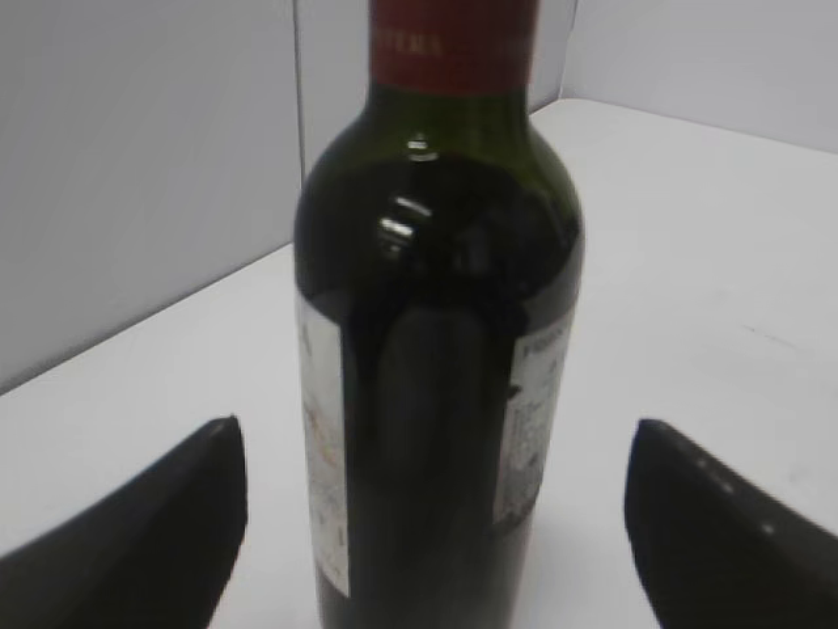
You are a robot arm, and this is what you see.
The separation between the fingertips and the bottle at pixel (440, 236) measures 1.8 in.
